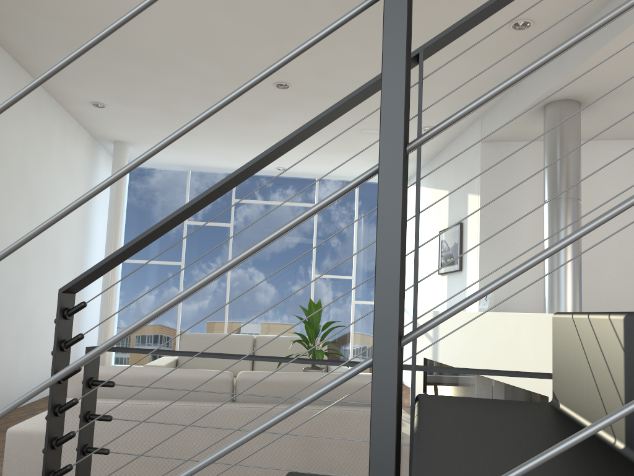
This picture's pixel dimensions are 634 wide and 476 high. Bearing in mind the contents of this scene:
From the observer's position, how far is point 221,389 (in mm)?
2104

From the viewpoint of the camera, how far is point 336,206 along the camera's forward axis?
675 centimetres

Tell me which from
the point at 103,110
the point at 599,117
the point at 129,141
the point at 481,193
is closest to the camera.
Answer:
the point at 599,117

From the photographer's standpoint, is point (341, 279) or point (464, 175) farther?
point (341, 279)

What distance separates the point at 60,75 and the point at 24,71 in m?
0.23

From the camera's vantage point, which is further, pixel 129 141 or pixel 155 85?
pixel 129 141

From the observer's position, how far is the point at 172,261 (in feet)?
21.3

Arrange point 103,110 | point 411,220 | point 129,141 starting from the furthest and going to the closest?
point 411,220 > point 129,141 > point 103,110

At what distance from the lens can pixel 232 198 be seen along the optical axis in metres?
6.60

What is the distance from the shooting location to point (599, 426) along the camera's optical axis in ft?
0.57

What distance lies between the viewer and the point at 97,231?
18.7ft

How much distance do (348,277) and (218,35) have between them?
387 cm

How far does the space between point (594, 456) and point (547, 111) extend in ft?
11.0

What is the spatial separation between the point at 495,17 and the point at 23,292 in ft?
12.0

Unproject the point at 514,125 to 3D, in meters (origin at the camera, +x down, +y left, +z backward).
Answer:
(-0.92, -1.43, -3.98)

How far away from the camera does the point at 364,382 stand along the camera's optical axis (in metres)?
2.13

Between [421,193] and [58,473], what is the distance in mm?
5276

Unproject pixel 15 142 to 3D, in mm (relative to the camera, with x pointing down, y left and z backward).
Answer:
(-757, 2083, -3795)

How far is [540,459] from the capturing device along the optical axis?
177 millimetres

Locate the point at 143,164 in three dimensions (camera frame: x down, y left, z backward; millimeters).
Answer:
(-1023, 2017, -6397)

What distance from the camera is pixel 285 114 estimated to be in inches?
179

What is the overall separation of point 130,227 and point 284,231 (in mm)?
6653

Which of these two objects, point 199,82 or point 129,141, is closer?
point 199,82
